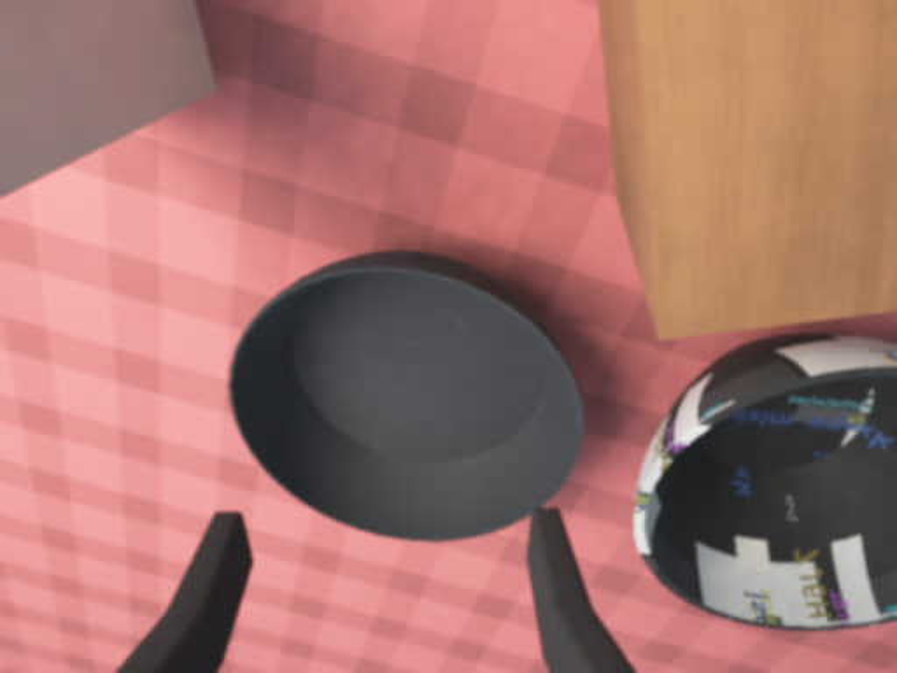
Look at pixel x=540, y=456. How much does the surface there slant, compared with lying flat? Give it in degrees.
70°

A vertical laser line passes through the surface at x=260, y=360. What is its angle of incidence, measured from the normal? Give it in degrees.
71°

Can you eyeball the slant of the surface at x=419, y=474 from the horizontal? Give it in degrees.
63°

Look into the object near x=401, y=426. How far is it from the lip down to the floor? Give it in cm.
3.6 centimetres

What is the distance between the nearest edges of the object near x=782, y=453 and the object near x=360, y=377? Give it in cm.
2.2 centimetres

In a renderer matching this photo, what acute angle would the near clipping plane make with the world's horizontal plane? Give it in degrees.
34°

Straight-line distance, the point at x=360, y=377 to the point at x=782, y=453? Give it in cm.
18.5 centimetres

